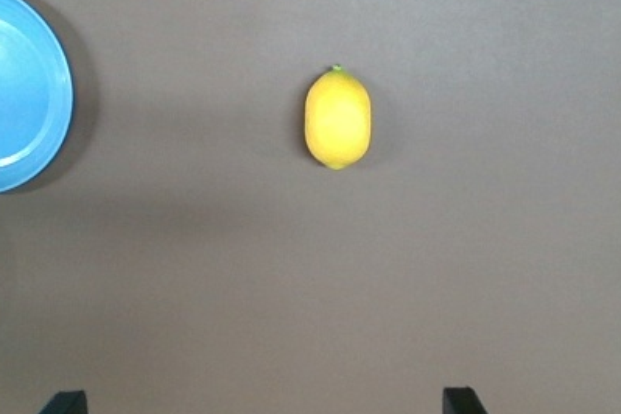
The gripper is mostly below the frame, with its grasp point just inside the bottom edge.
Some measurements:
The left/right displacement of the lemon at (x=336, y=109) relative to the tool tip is four centimetres right.
